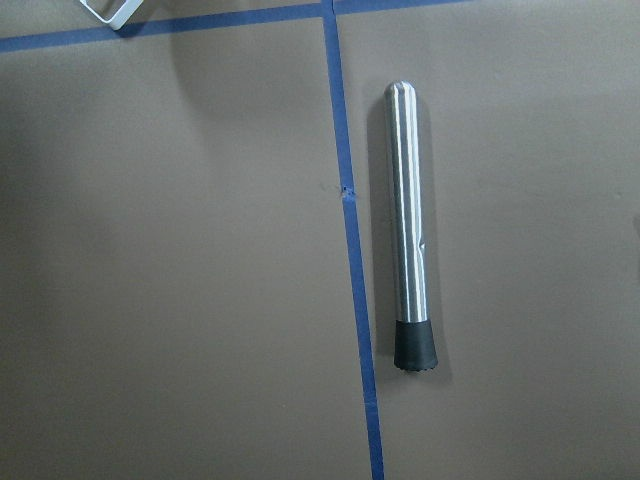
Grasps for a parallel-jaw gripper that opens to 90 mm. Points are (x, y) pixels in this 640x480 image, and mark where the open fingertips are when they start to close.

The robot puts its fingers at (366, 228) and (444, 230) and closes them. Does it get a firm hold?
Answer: Yes

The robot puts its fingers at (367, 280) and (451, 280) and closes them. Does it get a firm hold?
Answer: Yes

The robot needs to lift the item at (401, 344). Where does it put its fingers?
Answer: [[376, 228], [434, 225]]

